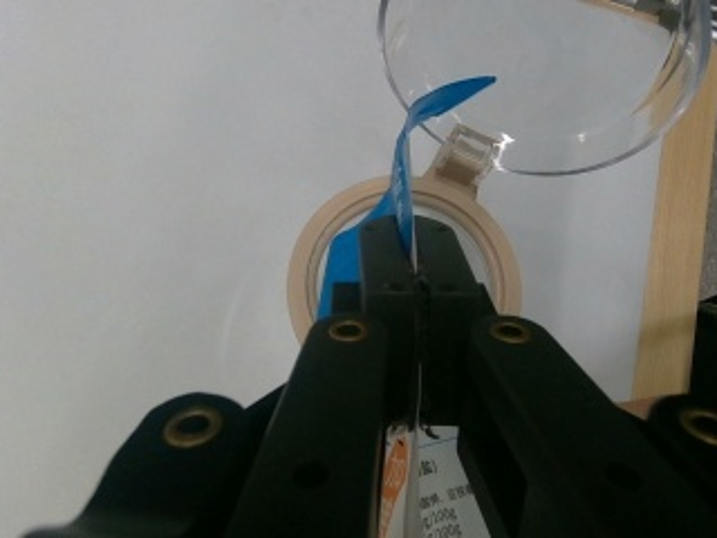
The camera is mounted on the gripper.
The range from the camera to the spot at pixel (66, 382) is 23.8 cm.
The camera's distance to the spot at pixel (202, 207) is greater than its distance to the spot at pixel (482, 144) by 10.1 cm.
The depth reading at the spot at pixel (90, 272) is 25.0 cm.
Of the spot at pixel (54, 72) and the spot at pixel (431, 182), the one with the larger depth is the spot at pixel (54, 72).
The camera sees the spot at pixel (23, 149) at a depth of 26.2 cm.
